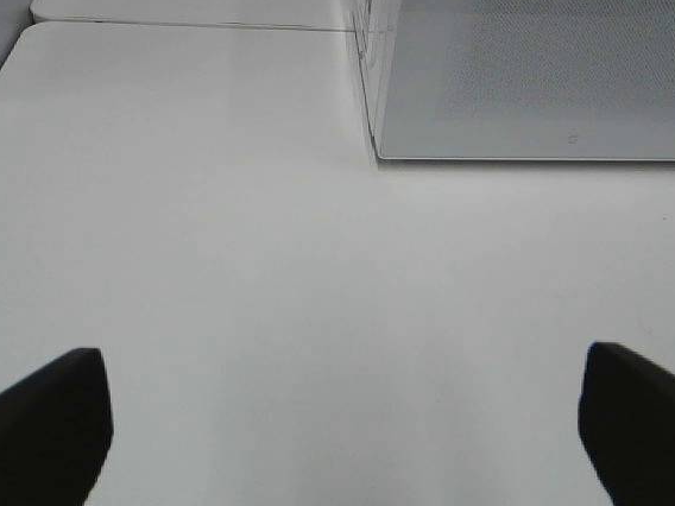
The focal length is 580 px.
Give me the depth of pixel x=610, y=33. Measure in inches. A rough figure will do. Roughly 17 inches.
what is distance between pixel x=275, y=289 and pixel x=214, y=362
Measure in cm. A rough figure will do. Close to 7 centimeters.
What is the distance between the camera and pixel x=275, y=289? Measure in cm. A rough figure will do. Roughly 43 centimeters from the viewpoint.
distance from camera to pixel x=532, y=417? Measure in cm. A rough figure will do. The camera is 38 centimeters from pixel x=532, y=417.
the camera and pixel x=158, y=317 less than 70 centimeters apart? Yes
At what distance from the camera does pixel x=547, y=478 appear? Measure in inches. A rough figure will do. Somewhere near 14 inches.
